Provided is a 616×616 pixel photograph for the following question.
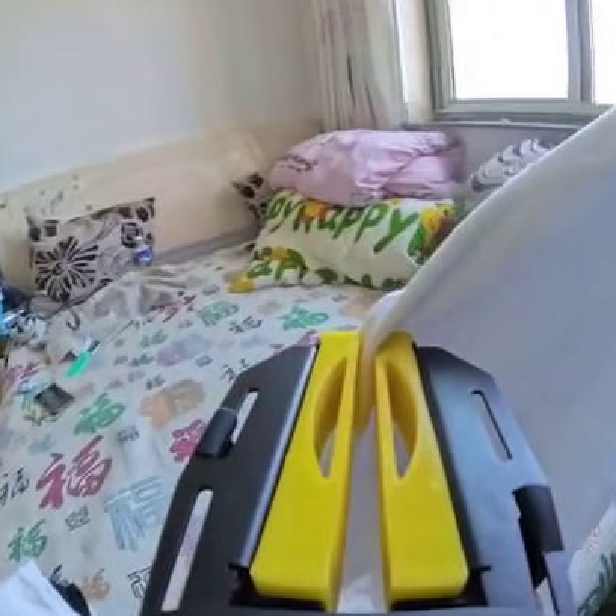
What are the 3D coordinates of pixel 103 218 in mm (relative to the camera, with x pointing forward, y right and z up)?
(1880, -976, 423)

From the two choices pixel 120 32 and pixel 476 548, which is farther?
pixel 120 32

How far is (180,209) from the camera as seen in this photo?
2.212 m

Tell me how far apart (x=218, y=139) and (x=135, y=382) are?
1531 mm

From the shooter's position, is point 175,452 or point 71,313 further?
point 71,313

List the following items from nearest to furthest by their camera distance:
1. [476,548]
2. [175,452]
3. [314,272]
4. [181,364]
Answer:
[476,548], [175,452], [181,364], [314,272]

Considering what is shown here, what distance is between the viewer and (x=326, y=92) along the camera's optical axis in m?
2.166

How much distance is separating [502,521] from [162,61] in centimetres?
249.1

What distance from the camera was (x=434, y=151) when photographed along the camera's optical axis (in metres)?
1.603

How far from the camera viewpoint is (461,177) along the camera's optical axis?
1.654 meters

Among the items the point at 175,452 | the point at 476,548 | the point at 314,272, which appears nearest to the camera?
the point at 476,548

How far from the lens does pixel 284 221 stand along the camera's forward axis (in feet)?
6.162

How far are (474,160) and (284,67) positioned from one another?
4.453ft

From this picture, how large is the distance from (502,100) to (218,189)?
1523 millimetres

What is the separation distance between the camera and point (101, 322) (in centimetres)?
158.2

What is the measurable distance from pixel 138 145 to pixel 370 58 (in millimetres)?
1261

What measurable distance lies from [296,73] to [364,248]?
147.5 centimetres

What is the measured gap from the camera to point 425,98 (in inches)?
75.77

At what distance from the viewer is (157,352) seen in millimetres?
1366

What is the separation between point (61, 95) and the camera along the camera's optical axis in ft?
5.959

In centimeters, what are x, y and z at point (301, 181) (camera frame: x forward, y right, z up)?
(184.1, -3.8, 55.8)

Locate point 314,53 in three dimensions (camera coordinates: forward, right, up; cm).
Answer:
(220.5, 0.2, 146.5)

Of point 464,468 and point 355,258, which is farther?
point 355,258
